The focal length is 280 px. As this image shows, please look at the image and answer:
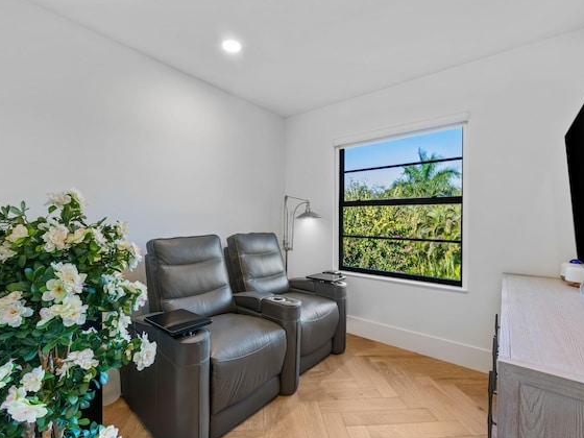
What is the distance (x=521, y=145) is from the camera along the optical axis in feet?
7.23

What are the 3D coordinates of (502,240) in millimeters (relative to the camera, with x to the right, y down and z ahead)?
(1635, 168, 2286)

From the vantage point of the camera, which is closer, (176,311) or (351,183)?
(176,311)

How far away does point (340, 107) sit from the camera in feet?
10.3

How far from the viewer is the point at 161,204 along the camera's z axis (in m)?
2.33

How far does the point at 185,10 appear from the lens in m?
1.77

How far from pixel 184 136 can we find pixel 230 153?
1.79 feet

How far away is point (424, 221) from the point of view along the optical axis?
2777 millimetres

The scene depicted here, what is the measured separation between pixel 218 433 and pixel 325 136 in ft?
9.33

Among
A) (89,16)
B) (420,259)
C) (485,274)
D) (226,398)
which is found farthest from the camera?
(420,259)

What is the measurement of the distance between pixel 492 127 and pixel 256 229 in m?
2.35

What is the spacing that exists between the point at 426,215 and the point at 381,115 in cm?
108

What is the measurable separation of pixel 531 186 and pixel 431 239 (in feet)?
2.77

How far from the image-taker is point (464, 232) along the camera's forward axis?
2481mm

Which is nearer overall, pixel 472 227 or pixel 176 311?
pixel 176 311

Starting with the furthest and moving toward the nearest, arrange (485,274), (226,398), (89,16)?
(485,274)
(89,16)
(226,398)

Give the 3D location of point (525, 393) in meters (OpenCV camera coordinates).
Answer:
(0.67, 0.51, 0.85)

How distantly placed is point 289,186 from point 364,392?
2.31 m

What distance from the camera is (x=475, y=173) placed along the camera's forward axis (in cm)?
240

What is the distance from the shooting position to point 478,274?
239 centimetres

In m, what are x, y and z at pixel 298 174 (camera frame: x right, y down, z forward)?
(0.07, -0.54, 3.47)

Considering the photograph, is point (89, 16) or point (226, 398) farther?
point (89, 16)

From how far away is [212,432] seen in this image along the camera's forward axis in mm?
1503
